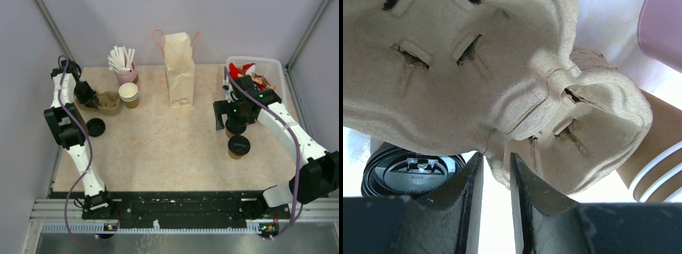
Prompt: Along the gripper's pointing direction, would the pink cup @ column 681, row 37 lie beyond a 10cm advance? Reply YES or NO.
Response: NO

Prompt: The loose black lid @ column 410, row 172: still ahead of the fingertips after they advance 3.7cm in the direction they face? Reply YES or NO.
Response: NO

Prompt: How far does the hand need to go straight ahead to be even with the pulp carrier @ column 426, row 79 (cm)?
Response: approx. 3.3cm

